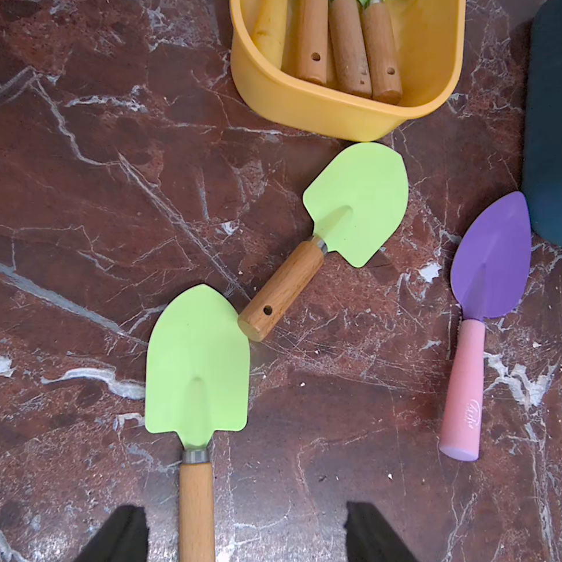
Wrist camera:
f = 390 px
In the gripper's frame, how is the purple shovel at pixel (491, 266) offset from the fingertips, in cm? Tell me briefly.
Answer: The gripper should go 21.1cm right, 3.5cm down and 24.8cm forward.
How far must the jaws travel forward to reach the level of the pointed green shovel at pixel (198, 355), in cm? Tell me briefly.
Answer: 16.8cm.
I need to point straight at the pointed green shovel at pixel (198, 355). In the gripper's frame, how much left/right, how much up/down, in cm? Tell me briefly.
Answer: It's 3.2cm left and 6.7cm down.
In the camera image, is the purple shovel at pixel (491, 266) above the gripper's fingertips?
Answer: Yes.
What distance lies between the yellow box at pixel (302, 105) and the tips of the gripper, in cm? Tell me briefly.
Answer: 24.7cm away.
